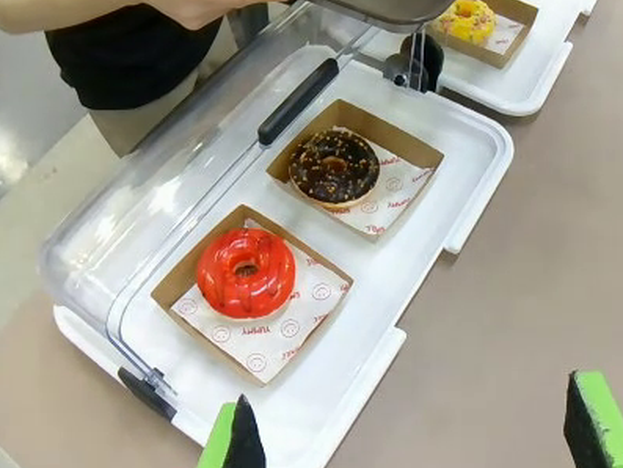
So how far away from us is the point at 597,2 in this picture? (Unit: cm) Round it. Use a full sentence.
The depth of the point at 597,2 is 79 centimetres.
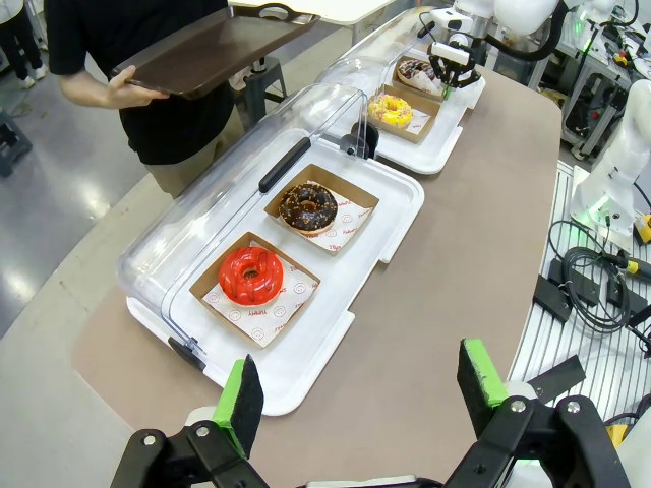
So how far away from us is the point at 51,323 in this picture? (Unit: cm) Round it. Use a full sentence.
The depth of the point at 51,323 is 136 centimetres.
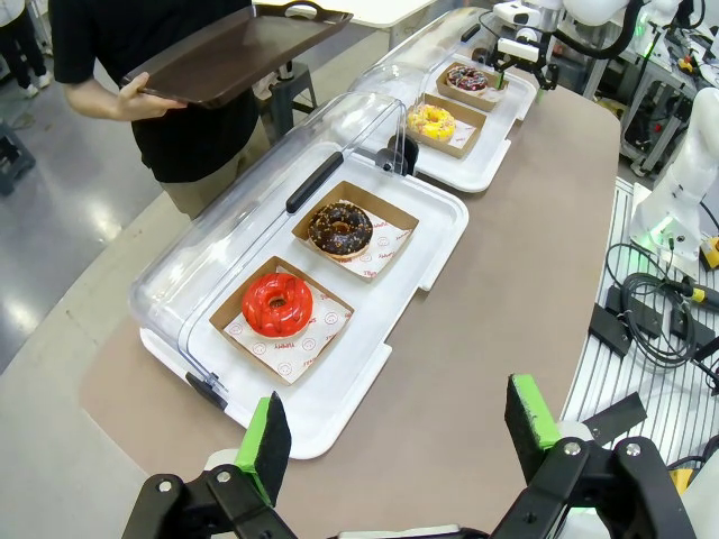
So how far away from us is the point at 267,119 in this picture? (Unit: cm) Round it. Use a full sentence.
The depth of the point at 267,119 is 186 centimetres.
